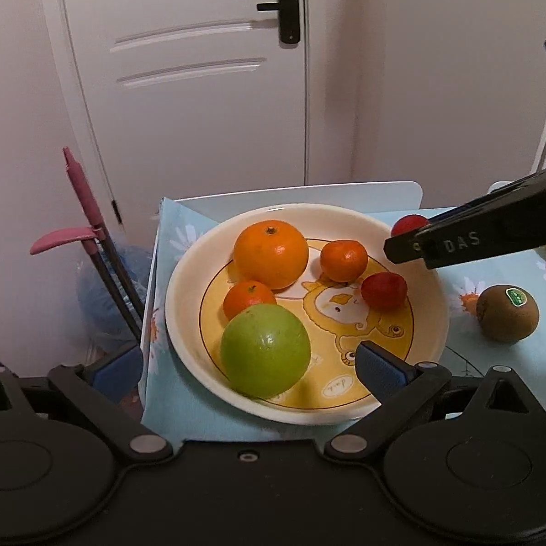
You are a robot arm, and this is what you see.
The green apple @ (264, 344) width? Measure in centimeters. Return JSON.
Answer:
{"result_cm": 5.1}
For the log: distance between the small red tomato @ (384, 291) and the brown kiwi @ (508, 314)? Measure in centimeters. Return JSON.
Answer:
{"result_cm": 10.4}
